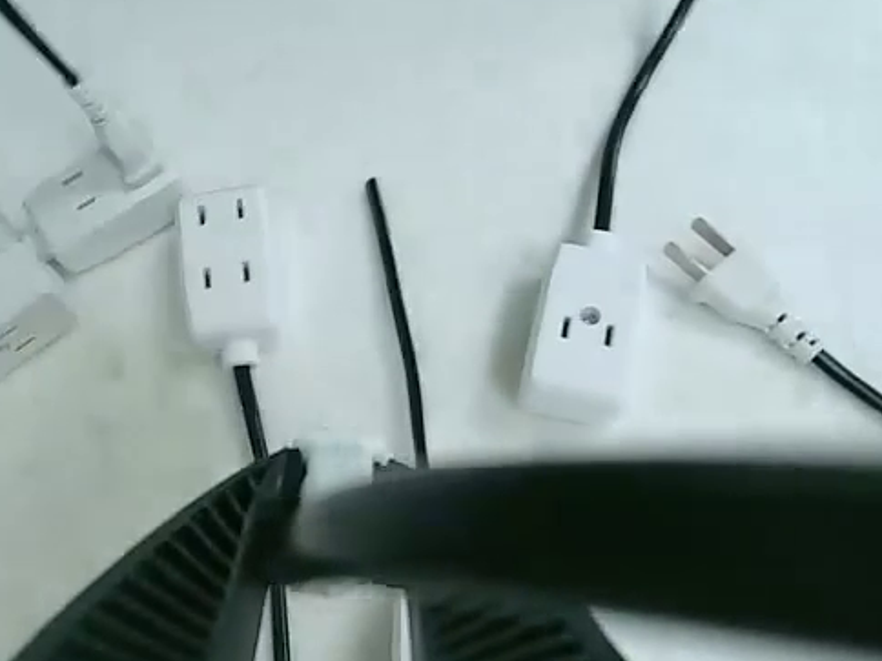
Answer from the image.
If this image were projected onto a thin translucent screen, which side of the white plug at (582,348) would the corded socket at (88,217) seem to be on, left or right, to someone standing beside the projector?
left
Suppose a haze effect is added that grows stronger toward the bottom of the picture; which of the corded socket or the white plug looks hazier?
the white plug
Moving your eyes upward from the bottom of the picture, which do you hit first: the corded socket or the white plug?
the white plug
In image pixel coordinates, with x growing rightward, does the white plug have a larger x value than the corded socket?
yes
